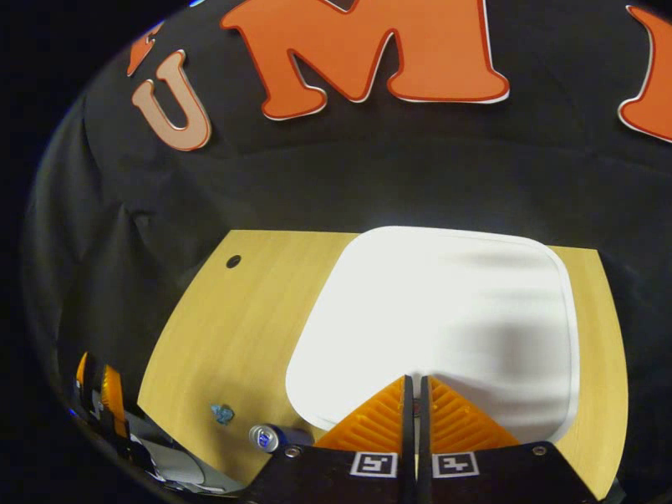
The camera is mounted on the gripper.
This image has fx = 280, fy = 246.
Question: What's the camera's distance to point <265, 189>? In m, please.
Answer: Estimated at 0.579 m.

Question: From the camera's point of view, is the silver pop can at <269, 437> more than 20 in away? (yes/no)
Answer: No.

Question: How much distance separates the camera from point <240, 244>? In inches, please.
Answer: About 31.1 in.

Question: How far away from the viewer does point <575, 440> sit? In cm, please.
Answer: 17.3 cm from the camera.

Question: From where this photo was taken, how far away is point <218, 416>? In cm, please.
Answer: I'd estimate 41.6 cm.

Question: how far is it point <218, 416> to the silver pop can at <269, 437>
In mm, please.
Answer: Looks like 217 mm.

